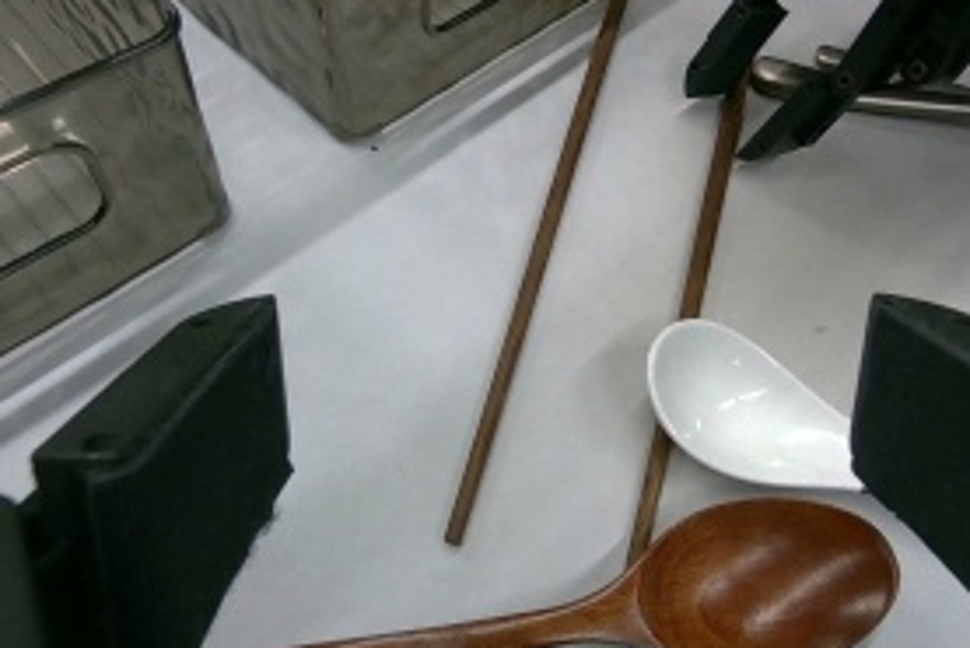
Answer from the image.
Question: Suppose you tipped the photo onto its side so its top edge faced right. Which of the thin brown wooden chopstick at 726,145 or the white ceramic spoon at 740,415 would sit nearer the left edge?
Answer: the white ceramic spoon

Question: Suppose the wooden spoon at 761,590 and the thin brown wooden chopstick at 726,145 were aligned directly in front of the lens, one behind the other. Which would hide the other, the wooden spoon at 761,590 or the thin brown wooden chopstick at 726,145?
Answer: the wooden spoon

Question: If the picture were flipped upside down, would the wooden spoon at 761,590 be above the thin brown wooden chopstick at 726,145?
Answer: yes

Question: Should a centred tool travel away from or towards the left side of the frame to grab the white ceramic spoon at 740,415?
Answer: away from

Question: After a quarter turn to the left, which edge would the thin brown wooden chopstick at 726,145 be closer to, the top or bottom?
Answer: top

